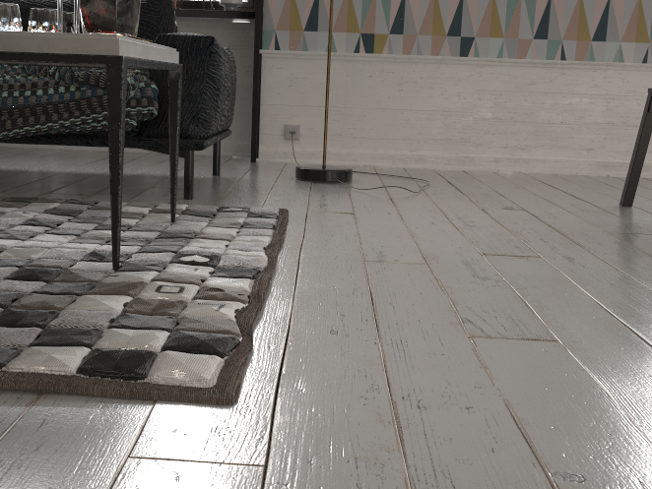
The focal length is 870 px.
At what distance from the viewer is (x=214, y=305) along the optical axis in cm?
155

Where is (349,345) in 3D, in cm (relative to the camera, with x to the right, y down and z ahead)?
(4, 17, 145)

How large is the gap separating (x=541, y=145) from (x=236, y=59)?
174cm

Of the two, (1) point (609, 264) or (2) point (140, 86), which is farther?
(2) point (140, 86)

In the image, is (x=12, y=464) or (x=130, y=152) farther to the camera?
(x=130, y=152)

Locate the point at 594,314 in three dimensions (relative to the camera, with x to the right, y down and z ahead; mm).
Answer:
(530, 138, 1754)

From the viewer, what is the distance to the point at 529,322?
1659 millimetres

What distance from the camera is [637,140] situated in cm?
338

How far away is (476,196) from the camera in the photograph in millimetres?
3572

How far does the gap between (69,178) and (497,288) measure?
2.23m

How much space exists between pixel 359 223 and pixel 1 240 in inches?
44.1

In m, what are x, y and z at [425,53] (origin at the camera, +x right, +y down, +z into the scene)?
(0.53, -1.01, 4.63)

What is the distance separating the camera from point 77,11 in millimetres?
2123

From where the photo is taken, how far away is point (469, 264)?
2.18 meters

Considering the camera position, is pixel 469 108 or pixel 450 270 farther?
pixel 469 108

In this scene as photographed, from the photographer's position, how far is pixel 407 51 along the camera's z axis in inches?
182

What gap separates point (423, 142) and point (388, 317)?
3.17m

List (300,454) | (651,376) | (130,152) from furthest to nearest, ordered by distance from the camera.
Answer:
1. (130,152)
2. (651,376)
3. (300,454)

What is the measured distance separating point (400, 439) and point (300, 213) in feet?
6.12

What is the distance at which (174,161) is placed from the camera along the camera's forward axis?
2.47 m

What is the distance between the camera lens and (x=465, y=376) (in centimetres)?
132

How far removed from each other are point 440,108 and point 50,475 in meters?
3.98

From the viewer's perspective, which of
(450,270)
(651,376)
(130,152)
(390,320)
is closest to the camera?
(651,376)
